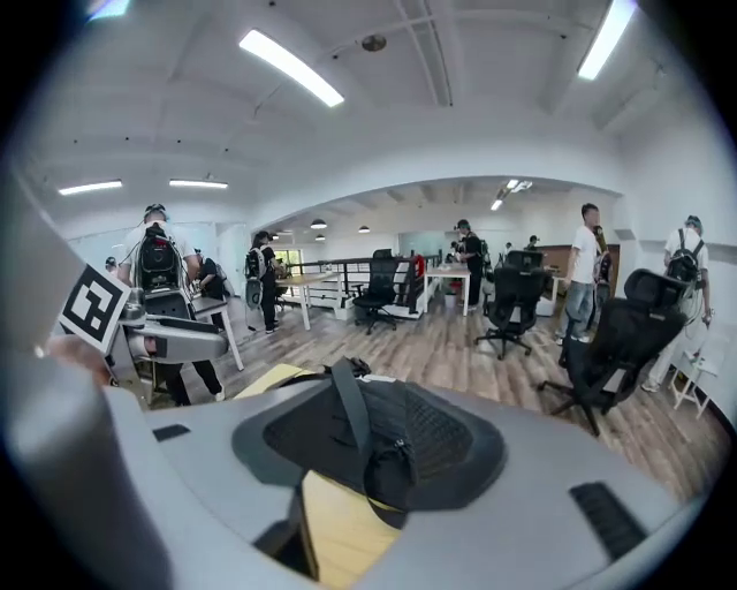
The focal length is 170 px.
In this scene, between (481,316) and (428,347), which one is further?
(481,316)

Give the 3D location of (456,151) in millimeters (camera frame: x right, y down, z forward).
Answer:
(1264, -2153, 1995)

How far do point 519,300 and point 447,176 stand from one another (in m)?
1.993

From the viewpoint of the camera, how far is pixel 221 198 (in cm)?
332.4

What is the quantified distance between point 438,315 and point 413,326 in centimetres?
70.9

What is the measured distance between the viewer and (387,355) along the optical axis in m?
1.916

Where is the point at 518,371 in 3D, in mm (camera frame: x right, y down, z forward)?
(1472, 762, 1348)

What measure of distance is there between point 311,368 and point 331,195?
301.7cm

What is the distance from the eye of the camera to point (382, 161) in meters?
2.491

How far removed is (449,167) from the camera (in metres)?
2.108

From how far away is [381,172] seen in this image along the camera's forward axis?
2.548 meters

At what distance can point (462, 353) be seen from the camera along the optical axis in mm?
1815

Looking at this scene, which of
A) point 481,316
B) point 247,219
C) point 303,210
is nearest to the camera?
point 481,316

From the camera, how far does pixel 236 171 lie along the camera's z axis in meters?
3.133

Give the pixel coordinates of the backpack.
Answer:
[346, 421]

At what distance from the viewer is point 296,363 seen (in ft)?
5.920

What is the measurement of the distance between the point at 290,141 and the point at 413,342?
469.3cm
